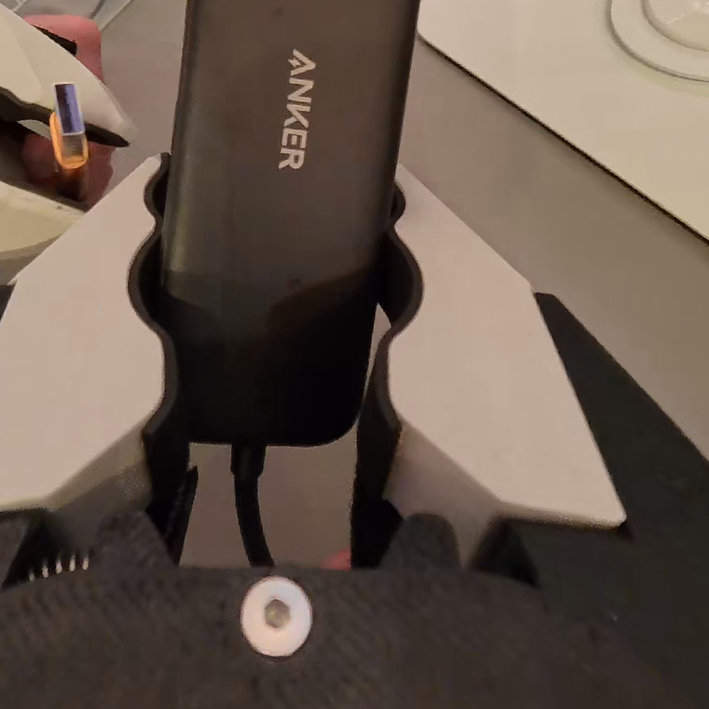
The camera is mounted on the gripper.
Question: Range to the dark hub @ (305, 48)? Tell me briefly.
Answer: Estimated at 0.086 meters.

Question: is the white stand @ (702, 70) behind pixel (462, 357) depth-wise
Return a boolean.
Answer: True

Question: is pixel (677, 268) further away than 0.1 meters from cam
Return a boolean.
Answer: True

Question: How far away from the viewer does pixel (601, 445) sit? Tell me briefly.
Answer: It's roughly 0.078 meters from the lens.

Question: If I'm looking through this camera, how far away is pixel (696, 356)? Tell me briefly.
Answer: Somewhere near 0.192 meters.

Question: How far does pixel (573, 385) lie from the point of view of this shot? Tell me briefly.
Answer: It's 0.084 meters away.

